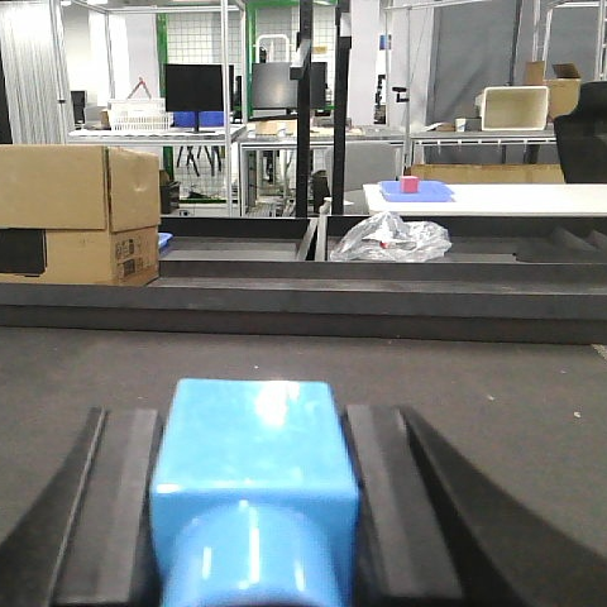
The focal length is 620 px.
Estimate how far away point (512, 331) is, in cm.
91.9
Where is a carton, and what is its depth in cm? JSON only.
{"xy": [0, 214], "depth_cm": 99.0}
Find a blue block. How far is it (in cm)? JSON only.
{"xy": [256, 492], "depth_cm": 8.6}
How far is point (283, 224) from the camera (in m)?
1.787
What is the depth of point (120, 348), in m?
0.936
